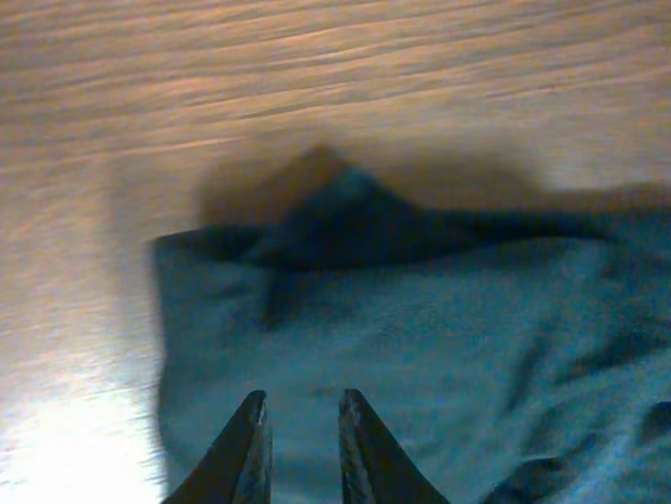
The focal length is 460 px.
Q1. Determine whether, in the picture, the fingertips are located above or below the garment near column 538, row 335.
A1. below

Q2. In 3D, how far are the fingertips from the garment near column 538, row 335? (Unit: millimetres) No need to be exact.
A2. 81 mm

